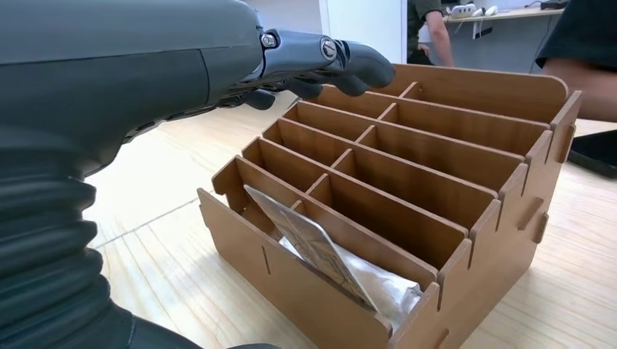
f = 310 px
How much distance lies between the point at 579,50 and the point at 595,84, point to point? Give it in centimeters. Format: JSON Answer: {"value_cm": 5.9}
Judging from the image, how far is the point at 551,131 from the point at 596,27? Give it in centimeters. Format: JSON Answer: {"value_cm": 49.2}
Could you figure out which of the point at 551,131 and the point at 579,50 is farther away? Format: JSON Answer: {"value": "point at 579,50"}
